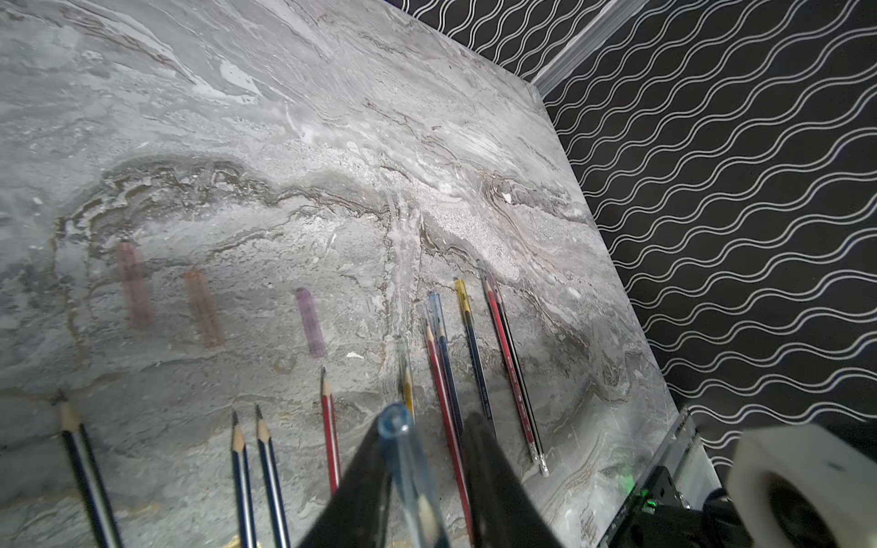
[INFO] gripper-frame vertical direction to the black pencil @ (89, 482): down
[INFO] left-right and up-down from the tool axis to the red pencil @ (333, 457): left: 6 cm and down: 11 cm
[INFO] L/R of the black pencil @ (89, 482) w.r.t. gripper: left
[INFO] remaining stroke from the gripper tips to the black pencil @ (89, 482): 2 cm
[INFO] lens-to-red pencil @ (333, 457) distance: 20 cm
